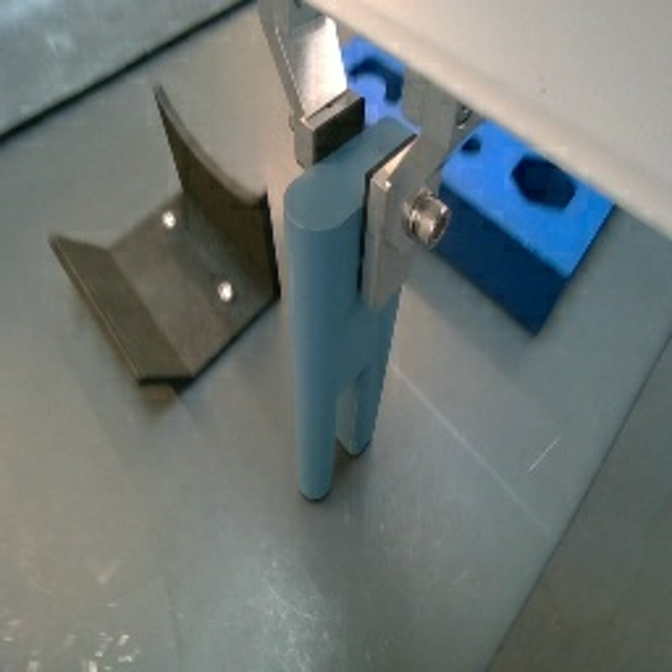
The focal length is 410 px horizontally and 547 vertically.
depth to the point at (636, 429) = 0.24 metres
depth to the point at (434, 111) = 0.10 metres
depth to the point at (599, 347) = 0.28 metres
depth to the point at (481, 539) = 0.23 metres
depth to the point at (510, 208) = 0.27 metres
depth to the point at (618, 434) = 0.25 metres
